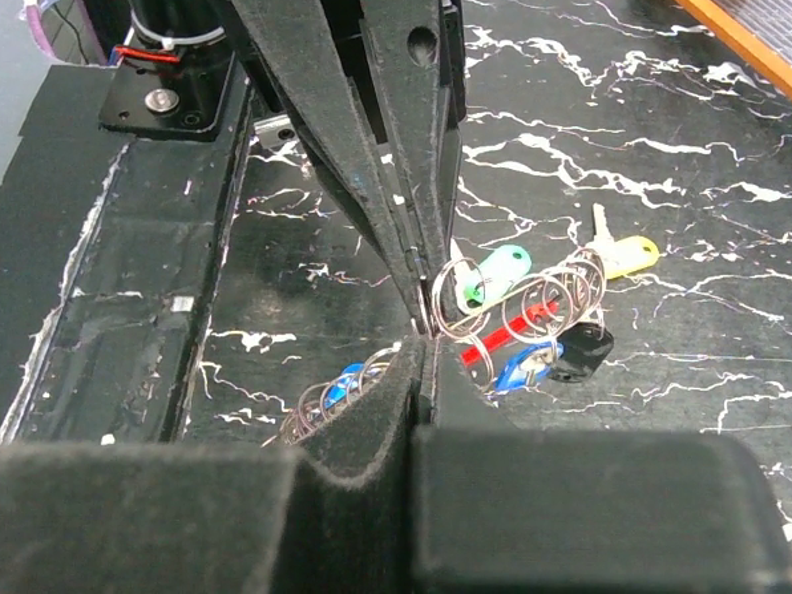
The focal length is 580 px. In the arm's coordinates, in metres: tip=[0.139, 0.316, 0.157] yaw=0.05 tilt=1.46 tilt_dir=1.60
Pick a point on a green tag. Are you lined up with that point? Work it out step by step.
Green tag: at (508, 265)
Where the gripper would land if it went straight down: (399, 487)
Offset right in the picture ≈ 0.057 m
Offset up in the picture ≈ 0.123 m
Picture right, in the arm's axes = (cos(yaw), sin(yaw)) = (cos(0.05), sin(0.05)) = (0.999, 0.050)
Picture up, in the arm's axes = (-sin(yaw), cos(yaw)) = (-0.050, 0.999)
Move = offset right · picture right + offset up · picture up = 0.057 · (0.999, 0.050) + 0.123 · (-0.050, 0.999) = (0.051, 0.126) m
Goal = tip + move = (0.139, 0.316) + (0.051, 0.126) = (0.190, 0.442) m
Distance to move = √(0.051² + 0.126²) = 0.136 m
Lined up (within 0.02 m)? 0.136 ≥ 0.02, so no
